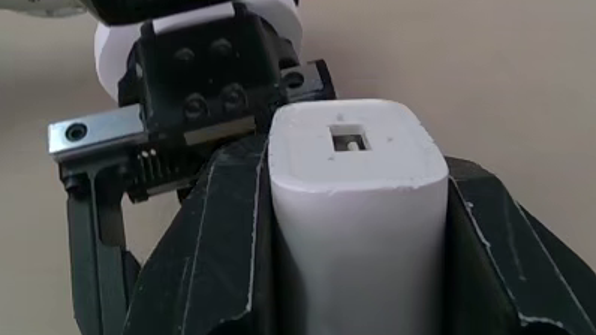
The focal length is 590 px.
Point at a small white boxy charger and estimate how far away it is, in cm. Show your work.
Pixel: (357, 169)
Edge pixels: (280, 275), (441, 270)
Span in the image = √((441 - 280)² + (275 - 270)²) = 161 px
Physical span ≈ 1.9 cm
Distance from the camera = focal length × physical span / span in the image = 590 × 1.9 / 161 = 7.0 cm
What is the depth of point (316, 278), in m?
0.070
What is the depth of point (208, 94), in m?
0.144
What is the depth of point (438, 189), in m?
0.070
